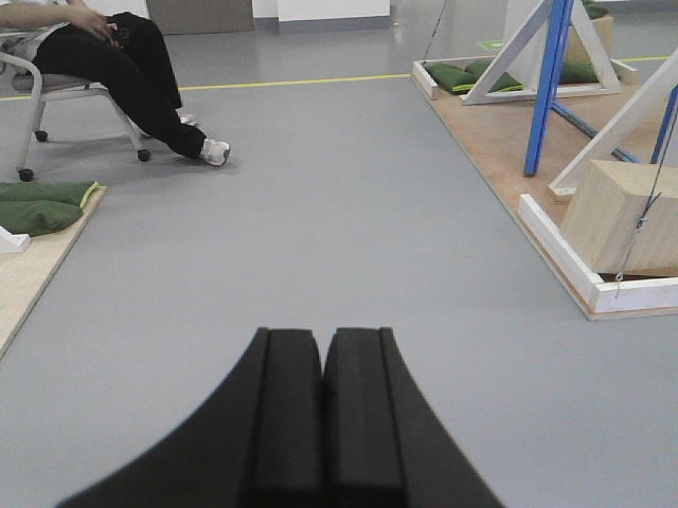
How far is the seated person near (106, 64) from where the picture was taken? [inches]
79.8 in
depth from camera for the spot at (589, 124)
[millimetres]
2495 mm
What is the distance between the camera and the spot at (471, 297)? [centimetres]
148.4 cm
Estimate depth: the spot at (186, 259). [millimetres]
1716 mm
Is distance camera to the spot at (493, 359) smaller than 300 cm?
yes
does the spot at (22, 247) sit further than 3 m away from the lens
no
